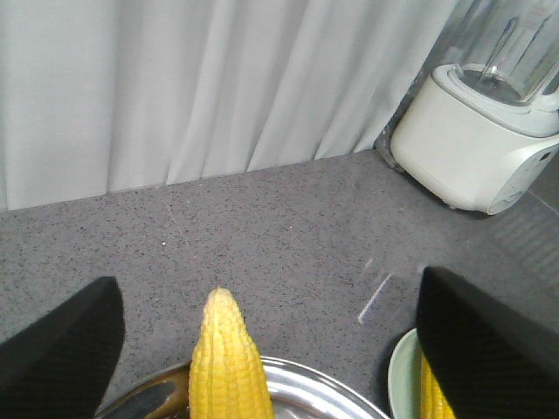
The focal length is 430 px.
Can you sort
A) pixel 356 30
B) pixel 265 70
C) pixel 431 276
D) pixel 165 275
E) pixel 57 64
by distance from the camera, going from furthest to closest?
pixel 356 30
pixel 265 70
pixel 165 275
pixel 57 64
pixel 431 276

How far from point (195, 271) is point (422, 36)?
45.7cm

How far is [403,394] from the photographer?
40.9cm

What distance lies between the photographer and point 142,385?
242mm

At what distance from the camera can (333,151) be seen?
0.701 meters

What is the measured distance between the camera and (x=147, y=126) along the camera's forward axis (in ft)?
1.637

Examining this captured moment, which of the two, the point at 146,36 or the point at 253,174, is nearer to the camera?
the point at 146,36

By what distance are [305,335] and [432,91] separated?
41.6cm

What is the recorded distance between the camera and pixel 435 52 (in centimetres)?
66.3

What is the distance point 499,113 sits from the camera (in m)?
0.595

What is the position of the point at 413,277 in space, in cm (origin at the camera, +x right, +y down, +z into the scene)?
(18.4, 11.4, 55.7)

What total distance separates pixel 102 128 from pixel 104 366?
377 mm

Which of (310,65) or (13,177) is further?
(310,65)

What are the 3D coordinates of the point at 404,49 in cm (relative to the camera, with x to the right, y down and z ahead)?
(19.7, -20.3, 63.6)

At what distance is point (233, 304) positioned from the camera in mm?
241

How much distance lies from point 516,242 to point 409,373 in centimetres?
36.8

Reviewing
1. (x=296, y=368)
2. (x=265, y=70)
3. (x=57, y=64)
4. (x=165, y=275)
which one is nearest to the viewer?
(x=296, y=368)

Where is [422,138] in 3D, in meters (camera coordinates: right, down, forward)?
(0.237, -0.078, 0.676)

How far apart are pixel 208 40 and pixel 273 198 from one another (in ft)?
0.773

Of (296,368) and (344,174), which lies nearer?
(296,368)

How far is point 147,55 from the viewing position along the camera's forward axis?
0.438 meters

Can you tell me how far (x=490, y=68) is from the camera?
642 millimetres

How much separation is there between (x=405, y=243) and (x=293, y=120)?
0.767 ft
